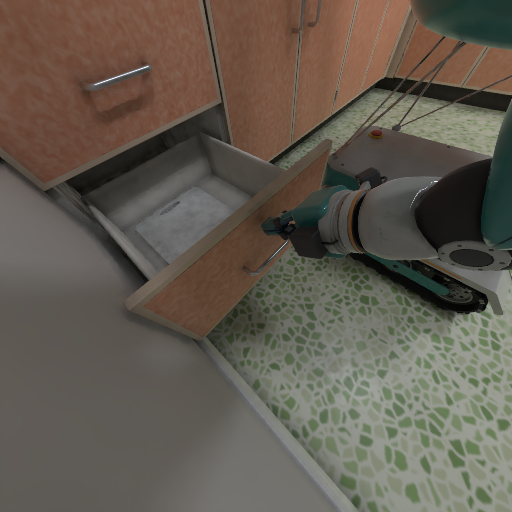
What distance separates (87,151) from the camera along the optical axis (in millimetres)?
374

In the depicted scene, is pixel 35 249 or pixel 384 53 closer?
pixel 35 249

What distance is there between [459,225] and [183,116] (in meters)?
0.57

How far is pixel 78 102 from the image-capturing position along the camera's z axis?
0.33 metres

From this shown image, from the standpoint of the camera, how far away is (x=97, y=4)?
0.29 m

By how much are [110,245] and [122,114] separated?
0.34 metres

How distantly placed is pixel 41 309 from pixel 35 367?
0.05m

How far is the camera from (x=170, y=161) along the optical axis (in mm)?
606

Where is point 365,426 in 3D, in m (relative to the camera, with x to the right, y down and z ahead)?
(0.243, 0.378, 0.415)

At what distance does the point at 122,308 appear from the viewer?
0.24 metres

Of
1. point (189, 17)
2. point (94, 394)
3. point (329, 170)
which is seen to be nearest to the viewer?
point (94, 394)

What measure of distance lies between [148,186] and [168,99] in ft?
0.86

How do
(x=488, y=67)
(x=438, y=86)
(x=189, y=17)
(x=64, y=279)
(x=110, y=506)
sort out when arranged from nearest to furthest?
(x=110, y=506) → (x=64, y=279) → (x=189, y=17) → (x=488, y=67) → (x=438, y=86)

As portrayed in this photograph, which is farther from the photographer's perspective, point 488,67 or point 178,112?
point 488,67

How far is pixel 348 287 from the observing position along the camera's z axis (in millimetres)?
585

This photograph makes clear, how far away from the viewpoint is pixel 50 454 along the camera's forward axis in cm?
7.0

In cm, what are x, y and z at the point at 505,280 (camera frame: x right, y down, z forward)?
(57.0, 5.6, 42.8)

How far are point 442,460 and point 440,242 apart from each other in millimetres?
559

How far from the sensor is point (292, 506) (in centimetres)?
19.1

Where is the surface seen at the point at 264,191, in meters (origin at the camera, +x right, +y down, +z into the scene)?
(0.014, -0.110, 0.319)

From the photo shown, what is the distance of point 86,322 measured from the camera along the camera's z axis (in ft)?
0.50

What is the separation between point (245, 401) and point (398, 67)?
189.8cm

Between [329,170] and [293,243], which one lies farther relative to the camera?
[329,170]
